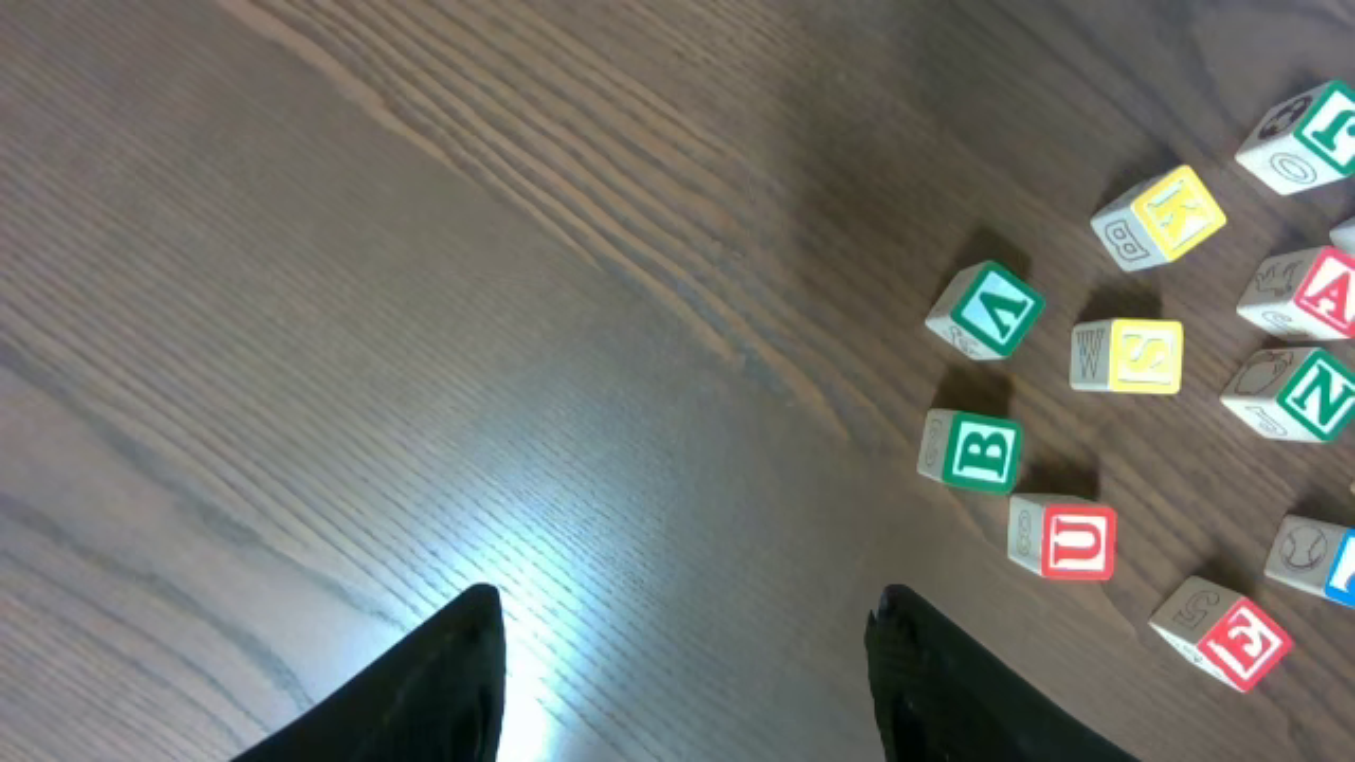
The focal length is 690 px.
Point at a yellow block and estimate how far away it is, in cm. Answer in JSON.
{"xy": [1178, 212], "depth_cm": 28.1}
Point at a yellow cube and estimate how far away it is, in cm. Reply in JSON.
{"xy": [1127, 350], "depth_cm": 28.1}
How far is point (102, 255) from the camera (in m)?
0.314
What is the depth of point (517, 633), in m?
0.313
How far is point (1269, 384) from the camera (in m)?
0.290
